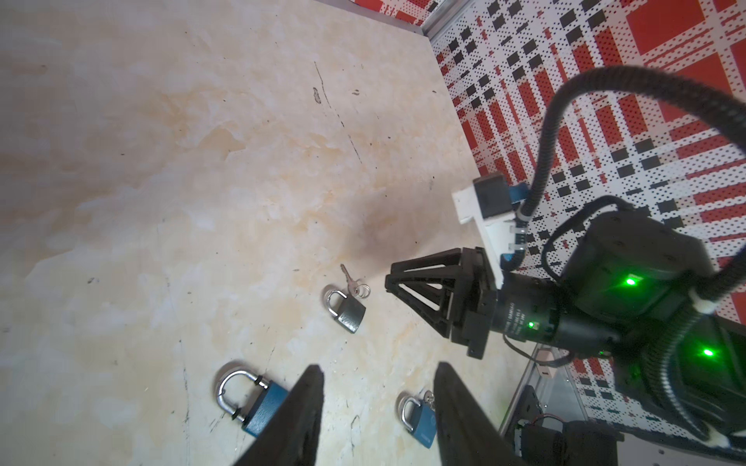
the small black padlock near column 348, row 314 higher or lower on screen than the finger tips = higher
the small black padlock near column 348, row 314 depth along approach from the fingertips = 162 millimetres
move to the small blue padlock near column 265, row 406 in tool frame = 94 millimetres to the left; 135 millimetres down; 75 millimetres forward
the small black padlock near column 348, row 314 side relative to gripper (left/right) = left
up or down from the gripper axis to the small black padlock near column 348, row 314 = down
